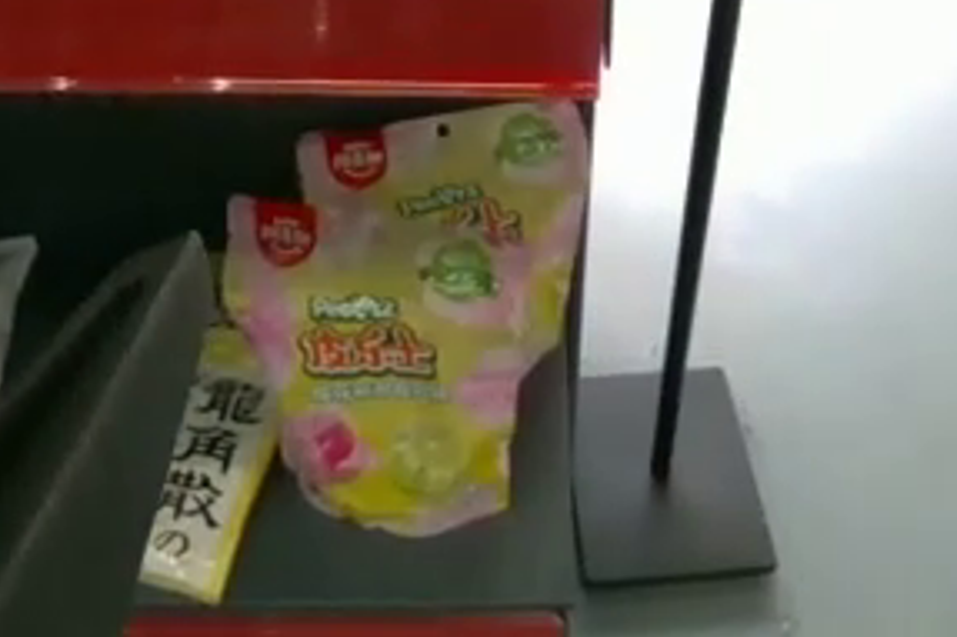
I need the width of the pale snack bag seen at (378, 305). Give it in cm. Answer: 15.0 cm.
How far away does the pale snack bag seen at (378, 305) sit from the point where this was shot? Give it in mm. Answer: 599 mm.
